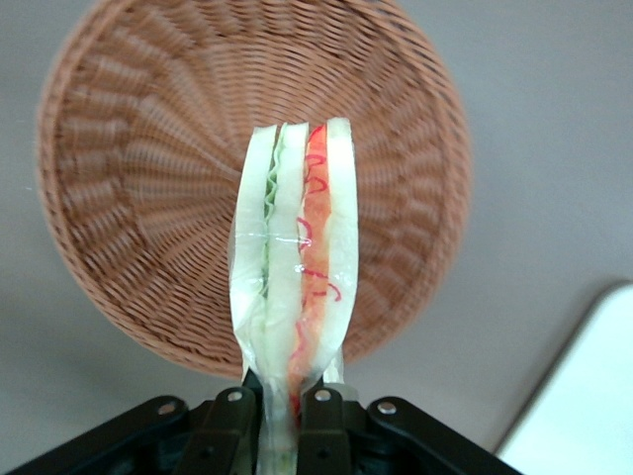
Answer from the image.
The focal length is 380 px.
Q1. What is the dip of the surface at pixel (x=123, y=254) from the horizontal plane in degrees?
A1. 59

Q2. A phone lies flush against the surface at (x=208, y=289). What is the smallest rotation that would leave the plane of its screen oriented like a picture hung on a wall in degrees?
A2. 82

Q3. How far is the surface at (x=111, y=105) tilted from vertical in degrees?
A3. 31

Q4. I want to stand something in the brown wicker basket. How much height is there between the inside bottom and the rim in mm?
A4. 49

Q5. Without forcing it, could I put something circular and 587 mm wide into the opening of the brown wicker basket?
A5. no

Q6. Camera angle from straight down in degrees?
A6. 16

